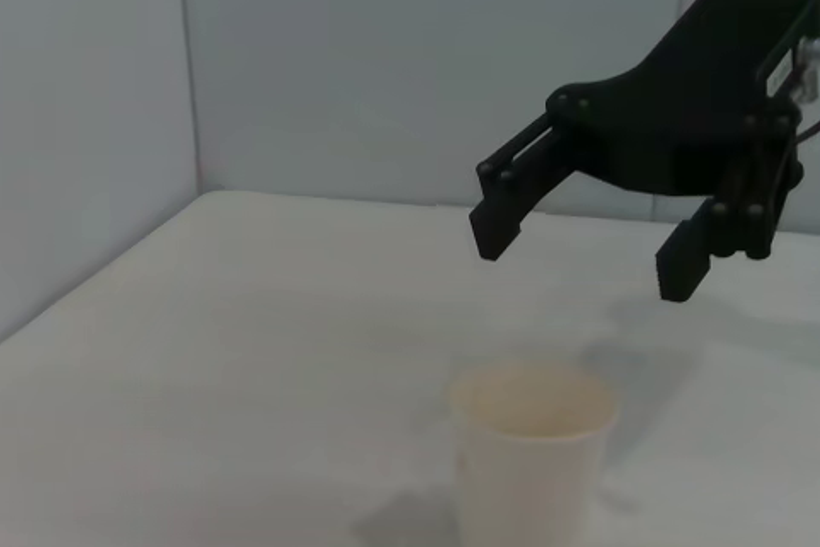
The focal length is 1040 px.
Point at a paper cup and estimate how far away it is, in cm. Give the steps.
Position in the image: (531, 471)
Opposite edges: (455, 475), (599, 470)
Size in pixels = sqrt((599 - 455)^2 + (475 - 470)^2) = 144 px
True size ≈ 6.0 cm
Distance from the camera = focal length * true size / size in pixels = 1040 * 6.0 / 144 = 43.3 cm
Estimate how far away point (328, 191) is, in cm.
92.1
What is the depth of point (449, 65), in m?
0.841
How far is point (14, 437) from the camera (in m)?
0.573
